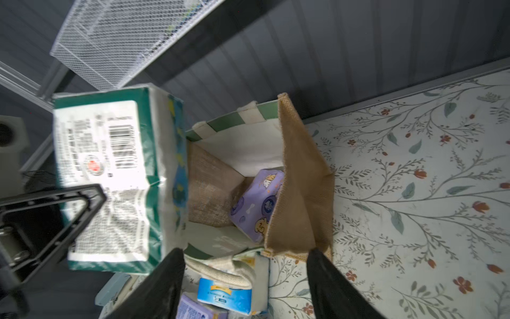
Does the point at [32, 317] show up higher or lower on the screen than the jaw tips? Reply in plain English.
In the photo, the point at [32, 317] appears lower than the jaw tips.
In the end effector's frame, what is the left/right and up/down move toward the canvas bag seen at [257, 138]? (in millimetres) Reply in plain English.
Aligning the claw with the canvas bag seen at [257, 138] in the gripper's frame takes 17 millimetres right and 33 millimetres down.
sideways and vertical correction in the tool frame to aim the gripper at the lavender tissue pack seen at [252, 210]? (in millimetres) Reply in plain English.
The sideways and vertical offset from the gripper's axis to the lavender tissue pack seen at [252, 210] is 8 millimetres right and 156 millimetres down.
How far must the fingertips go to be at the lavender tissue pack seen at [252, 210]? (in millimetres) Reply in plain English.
The distance separating the lavender tissue pack seen at [252, 210] from the fingertips is 258 millimetres.
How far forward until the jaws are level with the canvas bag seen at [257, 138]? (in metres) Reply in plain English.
Along the gripper's pointing direction, the canvas bag seen at [257, 138] lies ahead of the fingertips by 0.249 metres.
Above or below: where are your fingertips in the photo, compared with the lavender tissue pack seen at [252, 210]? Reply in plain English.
In the photo, the fingertips are below the lavender tissue pack seen at [252, 210].
